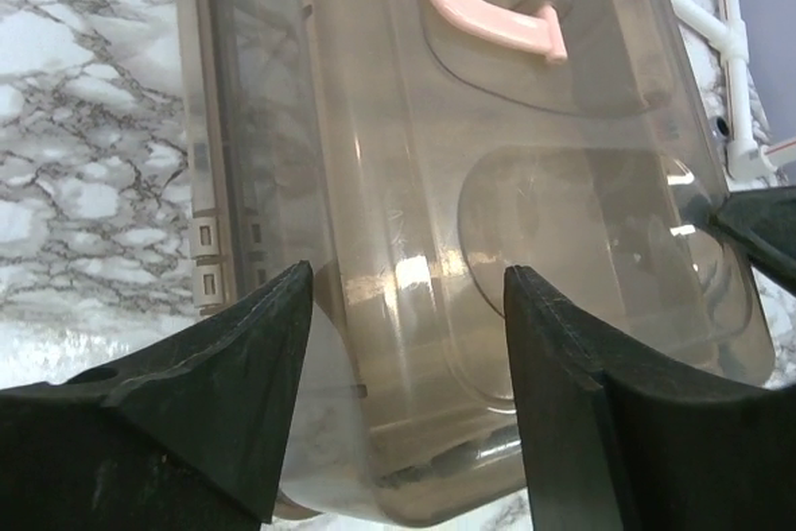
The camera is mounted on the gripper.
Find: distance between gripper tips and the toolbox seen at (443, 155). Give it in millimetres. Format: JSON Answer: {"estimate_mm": 38}
